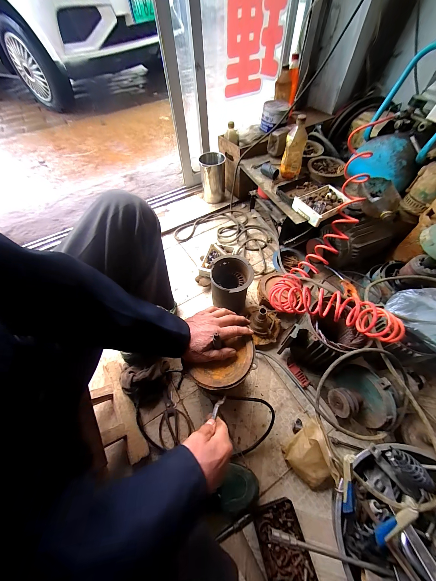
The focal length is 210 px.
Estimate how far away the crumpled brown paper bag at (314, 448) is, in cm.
53.5
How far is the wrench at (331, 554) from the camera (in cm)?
39.7
